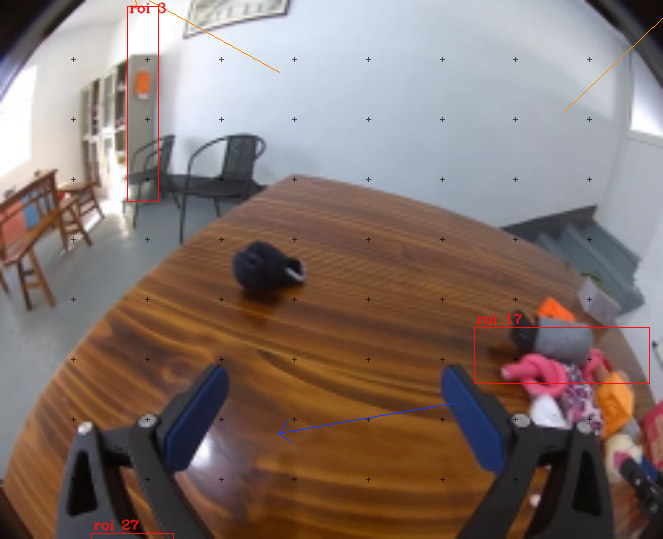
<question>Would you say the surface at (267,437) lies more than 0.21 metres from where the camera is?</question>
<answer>No.</answer>
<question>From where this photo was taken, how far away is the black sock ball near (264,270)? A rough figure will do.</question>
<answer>Close to 0.25 metres.</answer>
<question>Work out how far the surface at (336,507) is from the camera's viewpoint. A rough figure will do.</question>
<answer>Estimated at 0.11 metres.</answer>
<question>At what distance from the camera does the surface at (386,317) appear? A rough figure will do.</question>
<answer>Depth: 0.27 metres.</answer>
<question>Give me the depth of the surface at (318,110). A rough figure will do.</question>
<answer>It's roughly 1.66 metres from the lens.</answer>
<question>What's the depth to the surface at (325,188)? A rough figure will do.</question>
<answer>Around 0.62 metres.</answer>
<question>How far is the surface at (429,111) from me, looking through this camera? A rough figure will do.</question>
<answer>Around 1.44 metres.</answer>
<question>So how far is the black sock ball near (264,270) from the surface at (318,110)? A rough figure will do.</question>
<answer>Approximately 1.84 metres.</answer>
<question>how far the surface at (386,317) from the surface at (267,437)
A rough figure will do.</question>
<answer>That's roughly 0.17 metres.</answer>
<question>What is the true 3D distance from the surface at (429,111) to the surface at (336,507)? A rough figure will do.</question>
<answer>1.94 metres or so.</answer>
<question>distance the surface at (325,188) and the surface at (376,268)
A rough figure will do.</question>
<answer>Looks like 0.35 metres.</answer>
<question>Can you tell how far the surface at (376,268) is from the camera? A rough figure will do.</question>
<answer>That's 0.35 metres.</answer>
